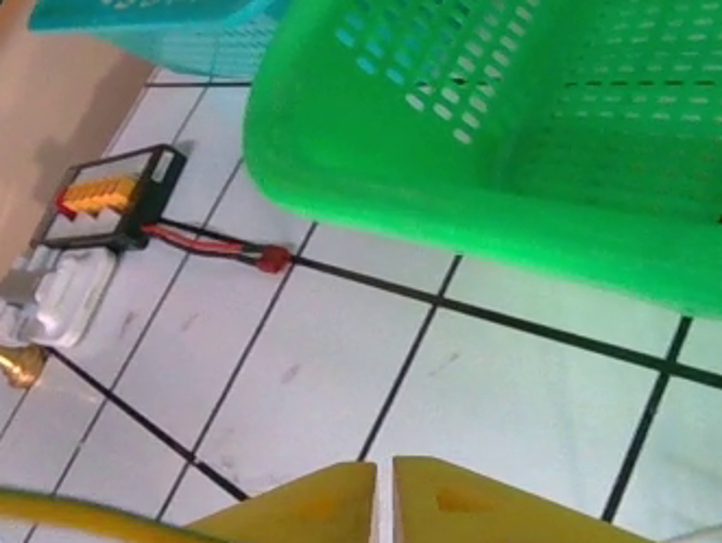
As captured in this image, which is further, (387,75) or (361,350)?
(361,350)

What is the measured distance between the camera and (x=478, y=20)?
0.328 meters

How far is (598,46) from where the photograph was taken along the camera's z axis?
12.77 inches

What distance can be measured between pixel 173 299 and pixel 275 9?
204 millimetres

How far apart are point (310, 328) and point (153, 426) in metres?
0.108

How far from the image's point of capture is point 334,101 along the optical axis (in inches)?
11.70

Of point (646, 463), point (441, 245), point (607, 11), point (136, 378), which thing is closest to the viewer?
point (441, 245)

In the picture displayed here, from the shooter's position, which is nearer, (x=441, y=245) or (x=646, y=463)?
(x=441, y=245)

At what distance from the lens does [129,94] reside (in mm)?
719

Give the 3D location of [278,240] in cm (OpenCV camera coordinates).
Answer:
(-4.1, -1.6, 42.5)

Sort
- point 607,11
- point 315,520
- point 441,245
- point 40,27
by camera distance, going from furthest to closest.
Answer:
point 40,27 → point 607,11 → point 441,245 → point 315,520

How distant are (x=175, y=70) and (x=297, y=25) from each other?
33.0cm

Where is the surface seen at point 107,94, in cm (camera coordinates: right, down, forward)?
(-21.6, -15.1, 72.3)

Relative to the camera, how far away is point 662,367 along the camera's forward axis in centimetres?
25.2

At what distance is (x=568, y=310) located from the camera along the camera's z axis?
0.285 meters

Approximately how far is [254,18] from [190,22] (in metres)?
0.037

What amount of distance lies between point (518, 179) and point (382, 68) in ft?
0.216

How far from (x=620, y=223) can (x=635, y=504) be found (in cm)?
11.1

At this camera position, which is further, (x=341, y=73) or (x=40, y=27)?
(x=40, y=27)

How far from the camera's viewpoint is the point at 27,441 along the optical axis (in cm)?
51.1

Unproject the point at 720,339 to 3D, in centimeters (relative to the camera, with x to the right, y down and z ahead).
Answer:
(10.1, 1.9, 24.3)

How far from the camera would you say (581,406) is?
0.870ft

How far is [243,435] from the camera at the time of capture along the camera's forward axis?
14.69 inches
